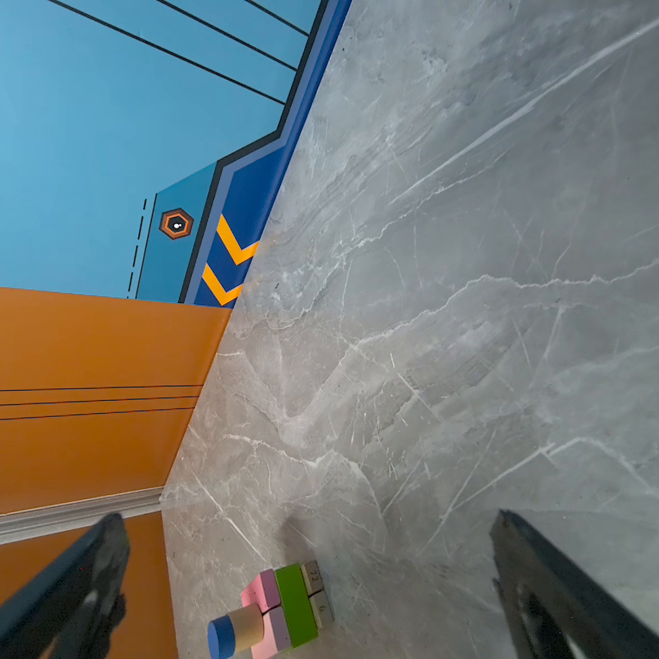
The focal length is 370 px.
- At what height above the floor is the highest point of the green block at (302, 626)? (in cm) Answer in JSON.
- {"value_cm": 3.9}
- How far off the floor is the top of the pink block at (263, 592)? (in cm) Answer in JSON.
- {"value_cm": 6.0}
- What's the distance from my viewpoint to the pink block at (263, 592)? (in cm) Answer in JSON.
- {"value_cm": 35.4}
